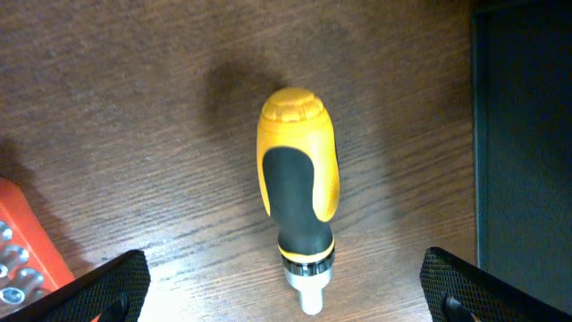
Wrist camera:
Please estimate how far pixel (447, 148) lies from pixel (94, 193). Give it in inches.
6.2 inches.
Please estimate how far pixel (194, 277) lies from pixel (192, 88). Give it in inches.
3.7 inches.
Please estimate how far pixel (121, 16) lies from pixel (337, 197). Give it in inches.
4.0 inches.
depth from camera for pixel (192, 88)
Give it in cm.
11.3 centimeters.
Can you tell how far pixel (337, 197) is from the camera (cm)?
10.8 centimeters.
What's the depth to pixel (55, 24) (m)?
0.102 meters.
